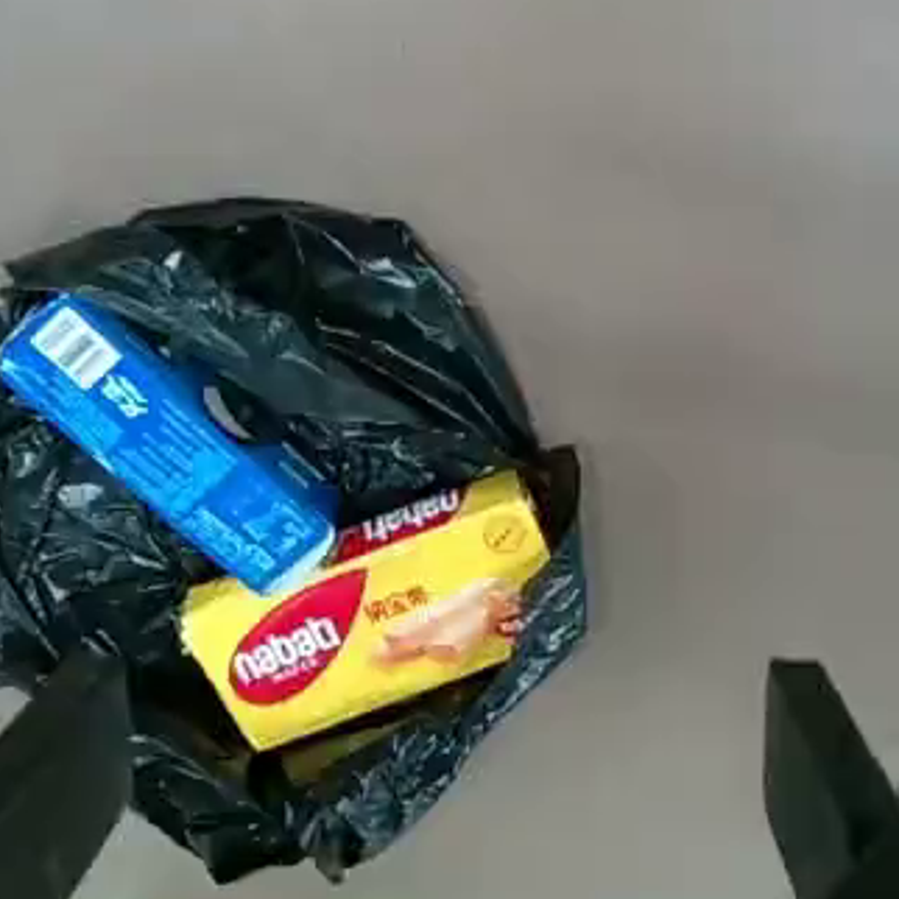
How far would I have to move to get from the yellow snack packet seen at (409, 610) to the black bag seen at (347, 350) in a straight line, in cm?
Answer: 15.2
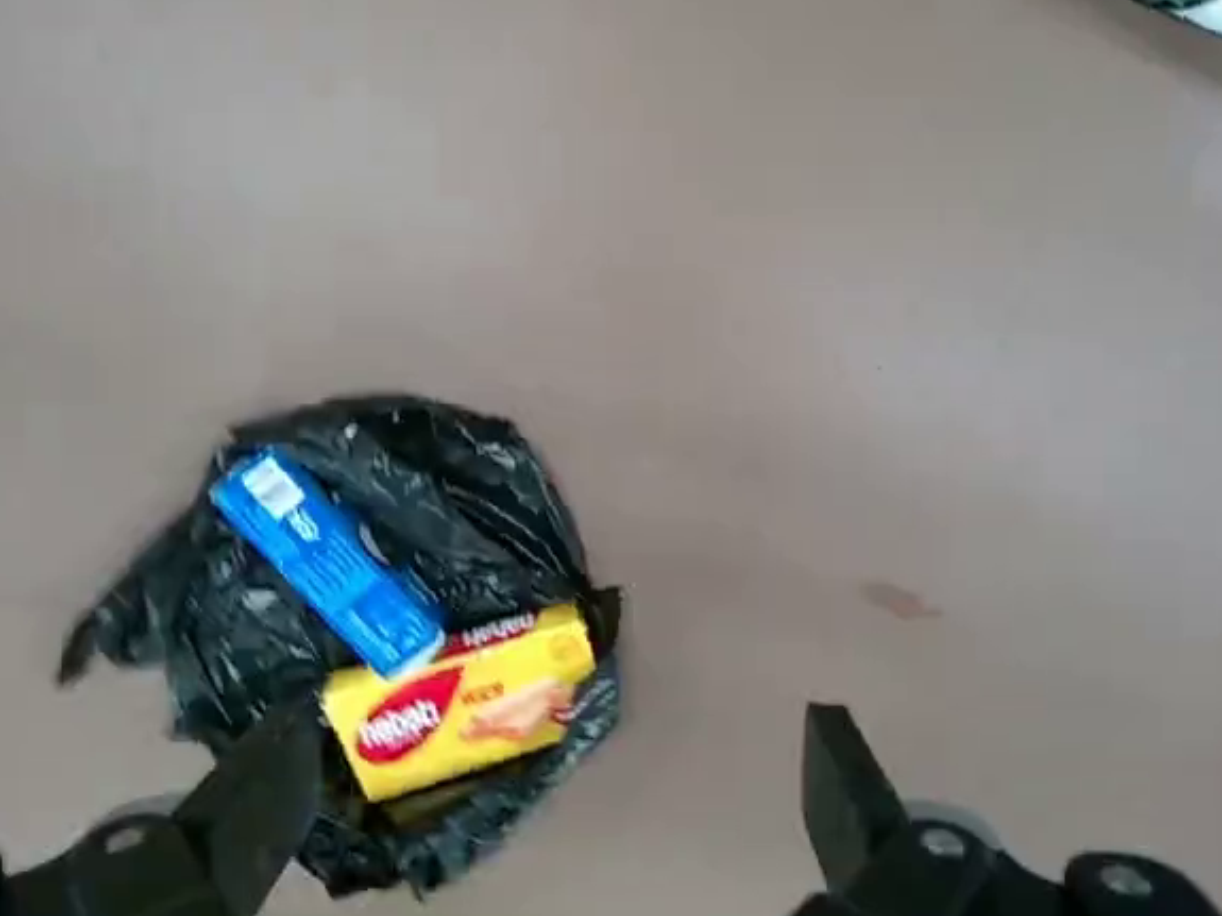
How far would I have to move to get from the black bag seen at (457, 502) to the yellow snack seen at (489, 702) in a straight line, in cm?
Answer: 15.6
